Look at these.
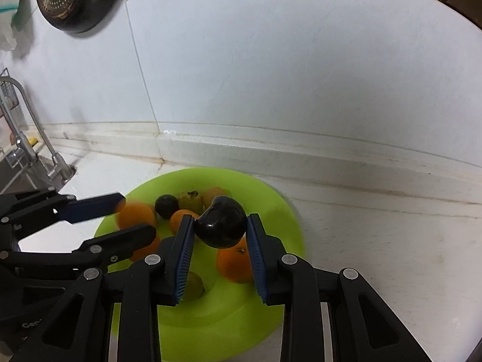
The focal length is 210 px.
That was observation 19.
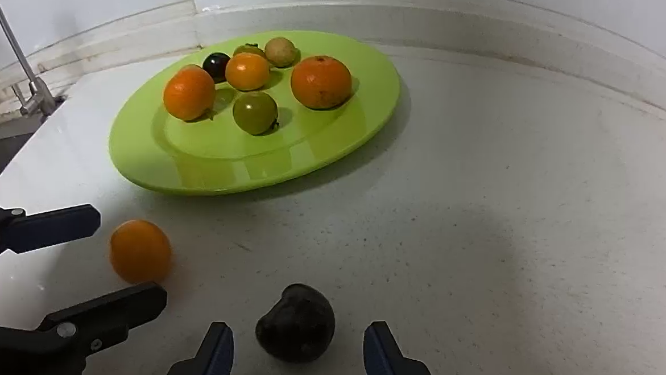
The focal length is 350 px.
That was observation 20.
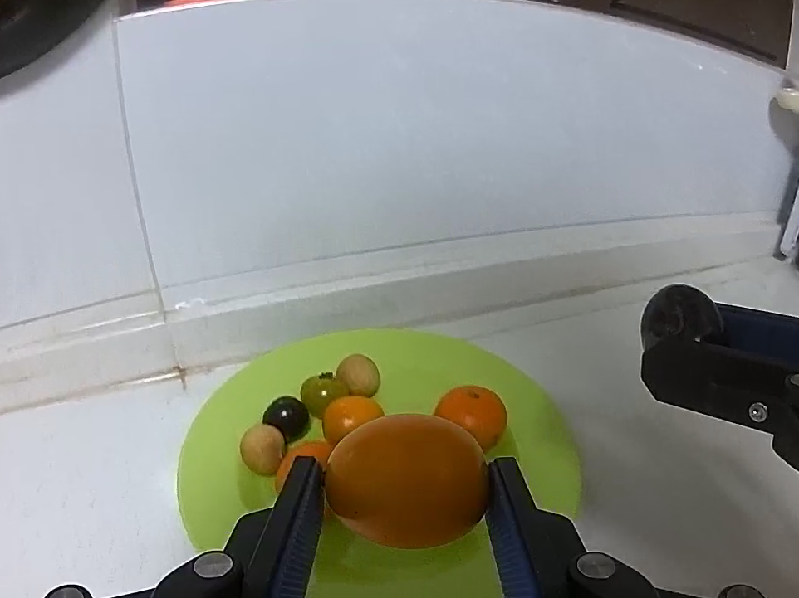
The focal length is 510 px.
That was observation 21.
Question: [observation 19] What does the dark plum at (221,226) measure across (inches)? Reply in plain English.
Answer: It measures about 1.2 inches.

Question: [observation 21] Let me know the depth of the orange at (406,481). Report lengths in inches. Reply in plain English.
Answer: Estimated at 4.1 inches.

